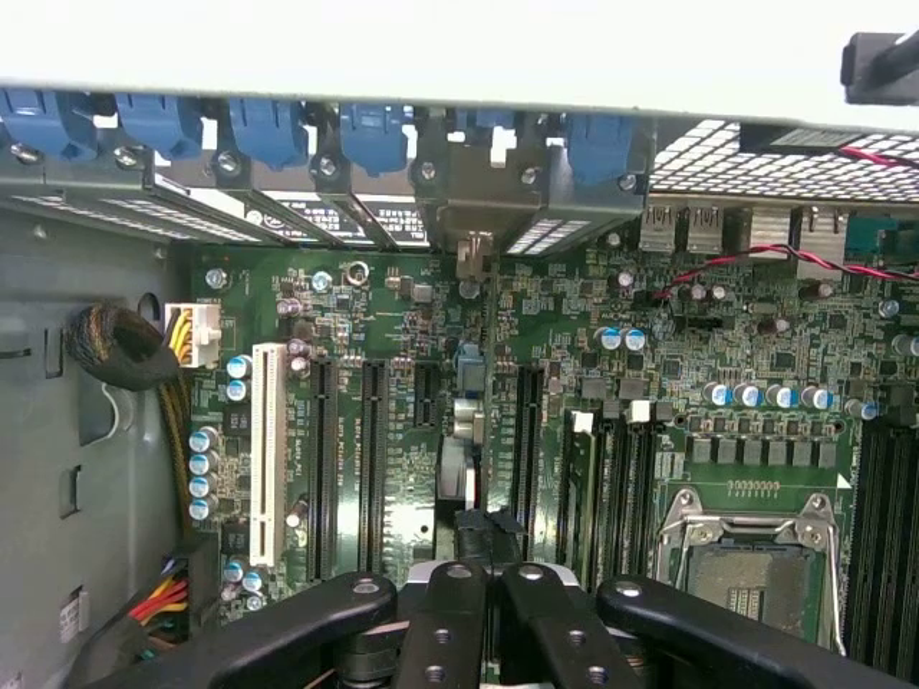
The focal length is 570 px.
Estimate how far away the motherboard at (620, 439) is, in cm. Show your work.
Actual size ≈ 27.2 cm
Endpoints: (193, 418), (859, 451)
Apparent size = sqrt((859 - 193)^2 + (451 - 418)^2) = 667 px
Depth = focal length * actual size / apparent size = 570 * 27.2 / 667 = 23.2 cm
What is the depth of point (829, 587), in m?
0.23
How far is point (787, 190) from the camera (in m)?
0.18
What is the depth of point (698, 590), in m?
0.23
